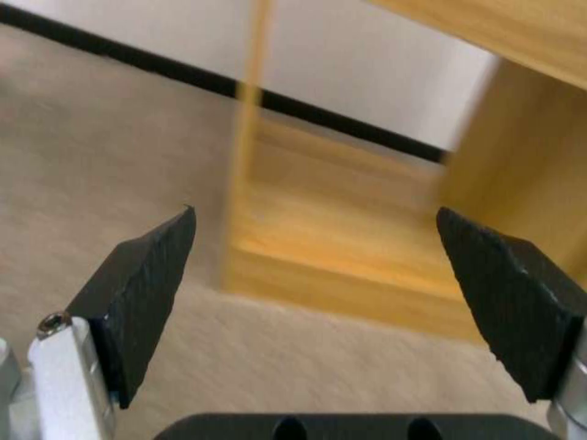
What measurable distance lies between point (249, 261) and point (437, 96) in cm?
84.9

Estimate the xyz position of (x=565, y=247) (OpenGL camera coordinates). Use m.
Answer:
(0.442, -0.034, -0.471)

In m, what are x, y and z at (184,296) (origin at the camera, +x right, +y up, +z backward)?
(-0.184, -0.097, -0.494)

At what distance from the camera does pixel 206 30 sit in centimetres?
89.7

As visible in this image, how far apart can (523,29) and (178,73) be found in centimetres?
91.1

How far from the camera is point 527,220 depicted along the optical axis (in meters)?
0.536

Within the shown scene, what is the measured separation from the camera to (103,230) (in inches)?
20.91

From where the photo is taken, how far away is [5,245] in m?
0.461

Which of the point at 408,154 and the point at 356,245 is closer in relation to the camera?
the point at 356,245

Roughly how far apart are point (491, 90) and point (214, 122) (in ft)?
2.318

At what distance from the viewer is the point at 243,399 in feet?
1.380

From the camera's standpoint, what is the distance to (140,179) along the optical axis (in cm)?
63.6

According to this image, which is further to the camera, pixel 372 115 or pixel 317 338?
pixel 372 115

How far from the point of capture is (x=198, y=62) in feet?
3.087

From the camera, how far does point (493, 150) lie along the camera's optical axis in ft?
2.082

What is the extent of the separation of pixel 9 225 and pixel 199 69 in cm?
62.2

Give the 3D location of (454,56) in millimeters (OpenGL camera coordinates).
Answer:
(518, 398, -943)

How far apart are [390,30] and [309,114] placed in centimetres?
31.9

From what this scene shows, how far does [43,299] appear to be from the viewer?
42.9 centimetres

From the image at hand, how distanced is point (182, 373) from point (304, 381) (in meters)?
0.183
